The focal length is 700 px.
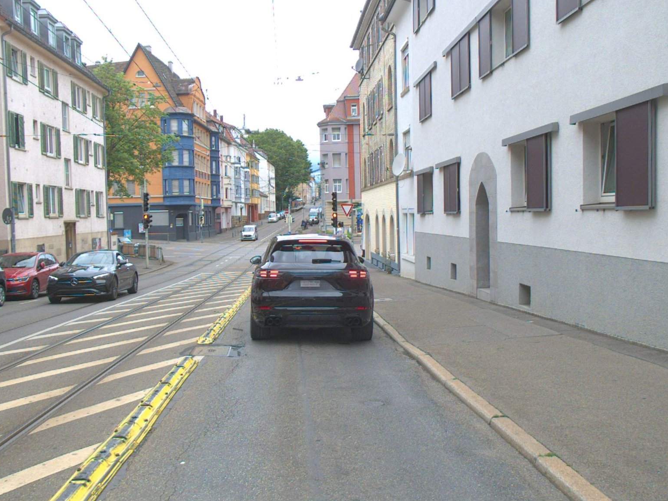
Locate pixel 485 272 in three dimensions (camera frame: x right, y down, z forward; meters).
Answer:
(3.59, 0.49, 16.77)

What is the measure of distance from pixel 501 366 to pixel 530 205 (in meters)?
4.99

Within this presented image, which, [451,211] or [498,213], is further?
[451,211]

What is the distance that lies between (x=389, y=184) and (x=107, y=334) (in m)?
20.2

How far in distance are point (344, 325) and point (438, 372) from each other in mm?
2369

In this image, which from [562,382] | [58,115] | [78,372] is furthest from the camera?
[58,115]

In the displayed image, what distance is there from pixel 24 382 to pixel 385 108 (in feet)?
86.5

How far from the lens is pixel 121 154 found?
163ft

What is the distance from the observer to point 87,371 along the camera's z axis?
29.2 ft

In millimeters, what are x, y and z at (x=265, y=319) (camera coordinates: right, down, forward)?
(-1019, 989, 10475)

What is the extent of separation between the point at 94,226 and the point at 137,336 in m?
32.2

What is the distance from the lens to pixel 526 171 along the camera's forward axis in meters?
13.8

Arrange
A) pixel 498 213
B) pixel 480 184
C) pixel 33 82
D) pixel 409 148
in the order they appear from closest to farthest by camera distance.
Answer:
pixel 498 213 → pixel 480 184 → pixel 409 148 → pixel 33 82

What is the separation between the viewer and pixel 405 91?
90.5ft

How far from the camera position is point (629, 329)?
9.43 metres

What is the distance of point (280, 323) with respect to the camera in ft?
34.4

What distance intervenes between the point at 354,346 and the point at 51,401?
5.10 meters

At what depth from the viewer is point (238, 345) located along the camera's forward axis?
1114cm

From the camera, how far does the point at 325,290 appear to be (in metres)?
10.4

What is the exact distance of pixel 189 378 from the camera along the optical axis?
8.04m

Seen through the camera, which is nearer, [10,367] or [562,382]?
[562,382]

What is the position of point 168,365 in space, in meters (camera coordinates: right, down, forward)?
(-2.16, 1.44, 9.14)

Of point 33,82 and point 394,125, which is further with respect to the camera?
point 33,82
